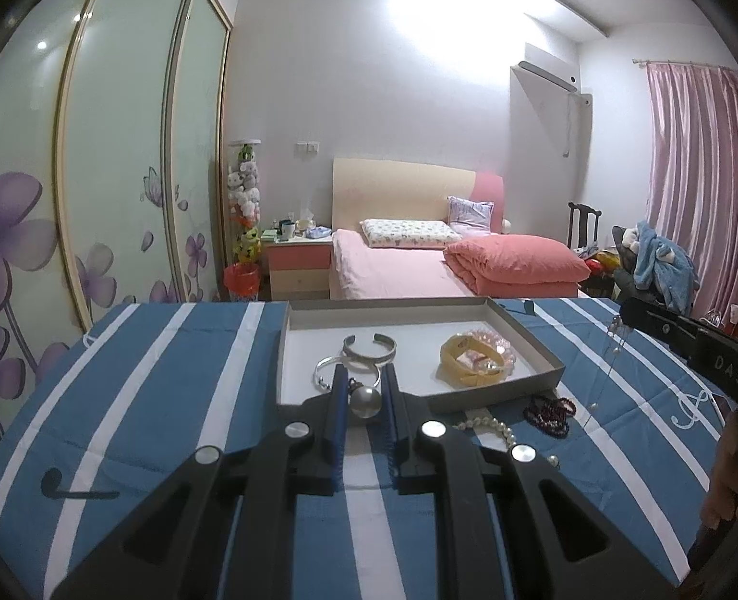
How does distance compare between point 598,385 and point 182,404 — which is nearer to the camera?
point 182,404

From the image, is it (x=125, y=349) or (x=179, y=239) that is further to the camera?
(x=179, y=239)

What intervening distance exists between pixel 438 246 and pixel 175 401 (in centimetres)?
184.5

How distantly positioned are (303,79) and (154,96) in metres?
1.24

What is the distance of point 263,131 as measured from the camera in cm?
183.5

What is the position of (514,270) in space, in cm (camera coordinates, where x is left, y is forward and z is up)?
(-65.2, 121.0, 13.4)

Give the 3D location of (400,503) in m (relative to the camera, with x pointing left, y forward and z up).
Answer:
(-0.024, 0.184, -0.153)

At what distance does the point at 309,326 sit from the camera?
407 mm

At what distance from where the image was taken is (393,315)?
0.44 meters

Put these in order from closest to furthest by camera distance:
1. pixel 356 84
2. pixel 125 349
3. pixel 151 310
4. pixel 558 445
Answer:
pixel 558 445
pixel 125 349
pixel 151 310
pixel 356 84

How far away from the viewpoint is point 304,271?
199.2cm

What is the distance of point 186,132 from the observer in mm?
1237

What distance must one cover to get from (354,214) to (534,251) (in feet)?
4.39

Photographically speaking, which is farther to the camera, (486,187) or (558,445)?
(486,187)

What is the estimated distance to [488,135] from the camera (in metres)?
2.12

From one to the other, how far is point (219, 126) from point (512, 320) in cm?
226.3

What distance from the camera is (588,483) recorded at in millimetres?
175

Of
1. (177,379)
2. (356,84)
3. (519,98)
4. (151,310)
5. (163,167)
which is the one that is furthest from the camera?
(519,98)

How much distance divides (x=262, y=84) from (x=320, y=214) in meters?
1.17

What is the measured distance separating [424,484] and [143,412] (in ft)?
1.01

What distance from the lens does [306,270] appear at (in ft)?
6.54

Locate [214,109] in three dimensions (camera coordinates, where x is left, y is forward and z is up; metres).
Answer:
(1.100, 1.576, 1.372)

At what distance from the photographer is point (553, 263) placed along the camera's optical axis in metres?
1.23
